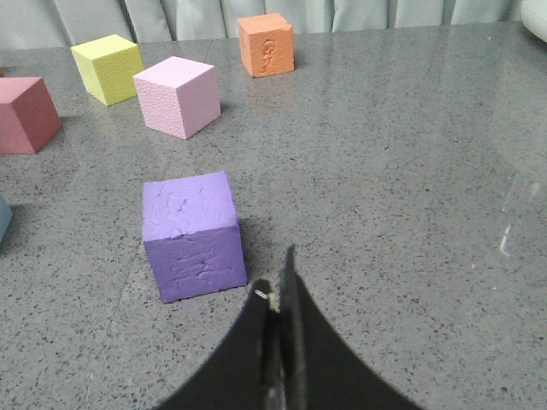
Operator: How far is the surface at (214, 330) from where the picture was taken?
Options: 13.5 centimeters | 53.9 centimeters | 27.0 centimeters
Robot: 27.0 centimeters
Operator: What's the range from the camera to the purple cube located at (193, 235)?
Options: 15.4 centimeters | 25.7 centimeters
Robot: 25.7 centimeters
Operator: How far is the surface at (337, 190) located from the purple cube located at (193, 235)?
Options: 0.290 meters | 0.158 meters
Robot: 0.158 meters
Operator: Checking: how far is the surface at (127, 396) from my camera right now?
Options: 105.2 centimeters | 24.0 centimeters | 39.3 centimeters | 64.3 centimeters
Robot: 24.0 centimeters
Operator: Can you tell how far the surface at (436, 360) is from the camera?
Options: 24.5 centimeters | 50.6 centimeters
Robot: 24.5 centimeters
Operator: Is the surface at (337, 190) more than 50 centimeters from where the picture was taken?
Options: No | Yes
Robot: No
